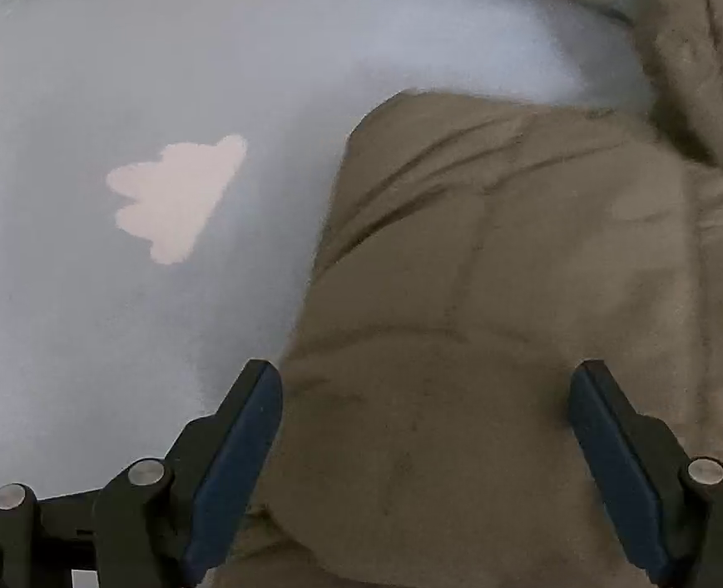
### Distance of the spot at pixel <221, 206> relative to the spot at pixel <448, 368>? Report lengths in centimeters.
16.2 cm

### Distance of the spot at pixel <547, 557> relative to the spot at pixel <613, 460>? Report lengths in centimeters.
3.5 cm

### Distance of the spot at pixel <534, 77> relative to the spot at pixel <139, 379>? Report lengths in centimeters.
29.7 cm

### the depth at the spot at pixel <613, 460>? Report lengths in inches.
3.1 in

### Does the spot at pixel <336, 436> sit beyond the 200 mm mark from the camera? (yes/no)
No

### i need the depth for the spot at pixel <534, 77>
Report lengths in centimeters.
30.8 cm

